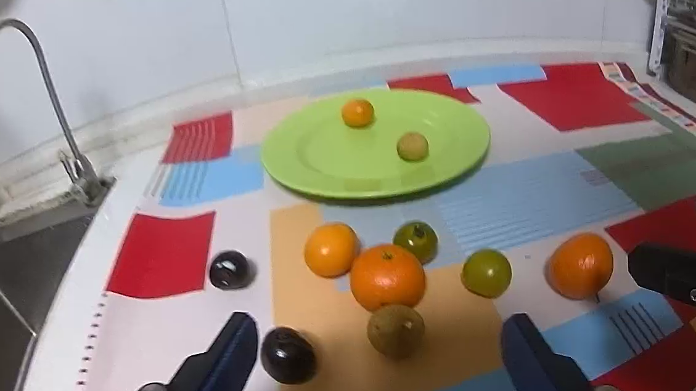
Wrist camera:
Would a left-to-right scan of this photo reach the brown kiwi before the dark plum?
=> No
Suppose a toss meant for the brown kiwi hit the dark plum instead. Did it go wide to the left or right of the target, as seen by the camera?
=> Left
